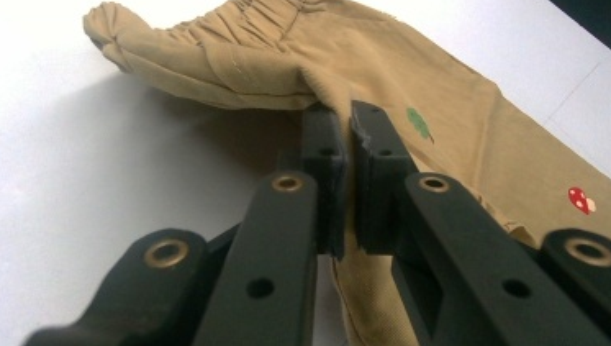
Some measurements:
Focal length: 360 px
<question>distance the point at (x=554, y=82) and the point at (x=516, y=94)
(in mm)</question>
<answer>About 75 millimeters apart.</answer>
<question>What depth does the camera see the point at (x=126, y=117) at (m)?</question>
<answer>Somewhere near 0.205 meters.</answer>
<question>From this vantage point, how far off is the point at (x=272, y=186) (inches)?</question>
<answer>Roughly 3.1 inches from the viewpoint.</answer>
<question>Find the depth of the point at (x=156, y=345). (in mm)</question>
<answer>51 millimeters from the camera.</answer>
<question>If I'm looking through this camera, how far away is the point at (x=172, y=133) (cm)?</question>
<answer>It's about 20.8 centimeters away.</answer>
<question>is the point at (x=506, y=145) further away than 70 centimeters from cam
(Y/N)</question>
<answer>N</answer>
